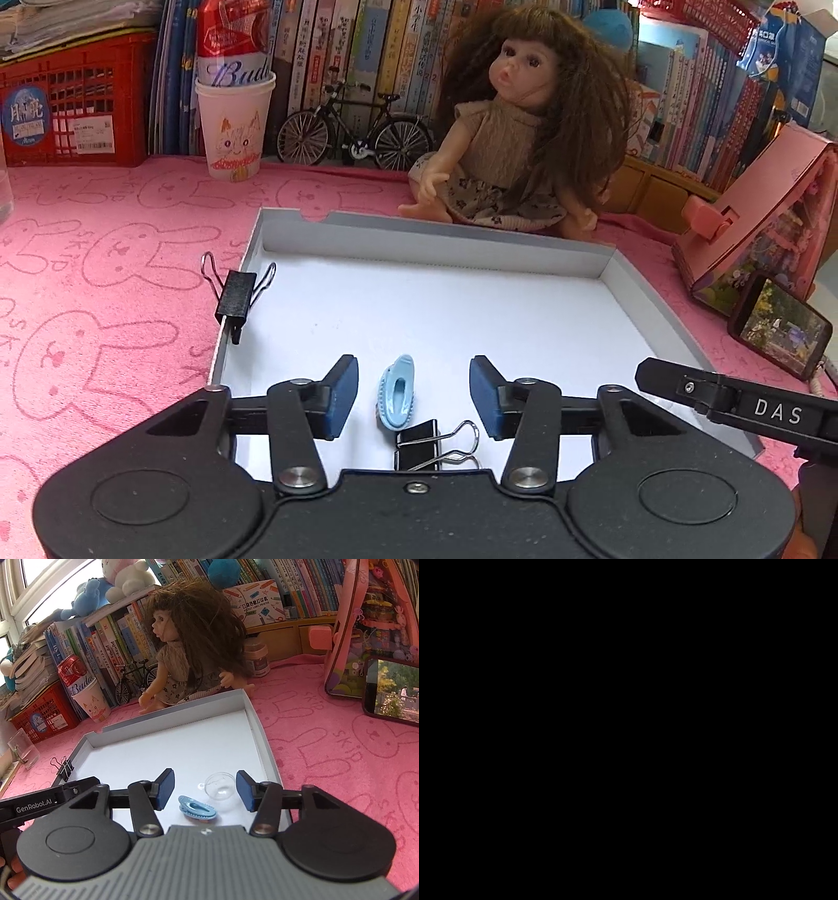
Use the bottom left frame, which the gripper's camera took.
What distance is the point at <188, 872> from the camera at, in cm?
Around 3.9 centimetres
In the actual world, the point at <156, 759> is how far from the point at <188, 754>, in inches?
Around 1.8 inches
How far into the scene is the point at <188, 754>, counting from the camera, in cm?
Around 24.2 centimetres
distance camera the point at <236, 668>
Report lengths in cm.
Around 31.0 centimetres
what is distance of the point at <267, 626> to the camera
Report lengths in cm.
Around 35.0 centimetres
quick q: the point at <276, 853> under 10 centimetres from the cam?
Yep
